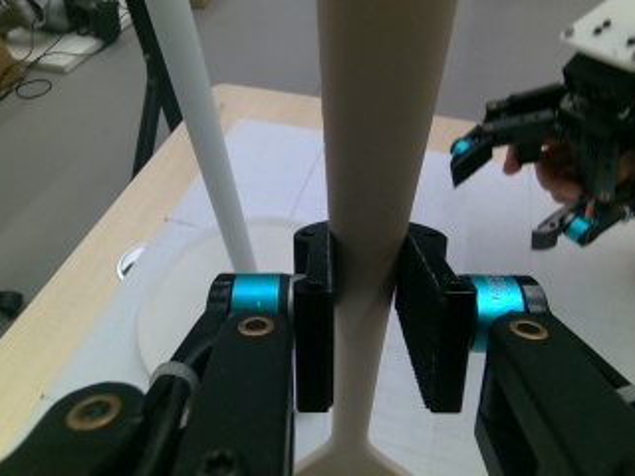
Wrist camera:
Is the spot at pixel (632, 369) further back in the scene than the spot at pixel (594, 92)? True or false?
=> True.
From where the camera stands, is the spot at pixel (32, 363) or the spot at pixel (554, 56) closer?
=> The spot at pixel (32, 363).
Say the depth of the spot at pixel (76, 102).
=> 1743 millimetres.
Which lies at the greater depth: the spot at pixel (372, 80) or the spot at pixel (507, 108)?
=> The spot at pixel (507, 108).
